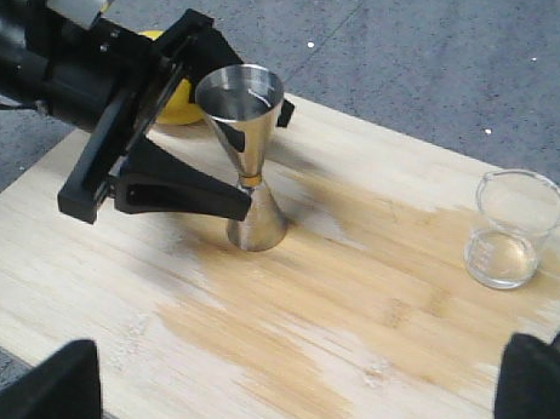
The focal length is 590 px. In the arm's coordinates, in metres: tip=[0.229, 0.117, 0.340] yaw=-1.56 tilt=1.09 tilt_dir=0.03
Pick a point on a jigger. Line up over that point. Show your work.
Jigger: pixel (238, 97)
Where the gripper would land: below the picture
Gap right in the picture ≈ -0.037 m
Gap up in the picture ≈ 0.205 m
Picture right, in the arm's axes = (cos(yaw), sin(yaw)) = (cos(-1.56), sin(-1.56)) = (0.011, -1.000)
Picture up, in the arm's axes = (-sin(yaw), cos(yaw)) = (1.000, 0.011)
Move = gap right × picture right + gap up × picture up = -0.037 × (0.011, -1.000) + 0.205 × (1.000, 0.011) = (0.205, 0.039) m
Goal = tip + move = (0.229, 0.117) + (0.205, 0.039) = (0.434, 0.156) m
Distance to move = √(0.205² + 0.039²) = 0.209 m
Lined up before moving (within 0.02 m)? 0.209 ≥ 0.02, so no
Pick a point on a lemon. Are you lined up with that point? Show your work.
Lemon: pixel (178, 112)
Where the gripper would land: below the picture
Gap right in the picture ≈ -0.095 m
Gap up in the picture ≈ 0.293 m
Picture right, in the arm's axes = (cos(yaw), sin(yaw)) = (cos(-1.56), sin(-1.56)) = (0.011, -1.000)
Picture up, in the arm's axes = (-sin(yaw), cos(yaw)) = (1.000, 0.011)
Move = gap right × picture right + gap up × picture up = -0.095 × (0.011, -1.000) + 0.293 × (1.000, 0.011) = (0.292, 0.098) m
Goal = tip + move = (0.229, 0.117) + (0.292, 0.098) = (0.521, 0.215) m
Distance to move = √(0.292² + 0.098²) = 0.308 m
Lined up (within 0.02 m)? 0.308 ≥ 0.02, so no
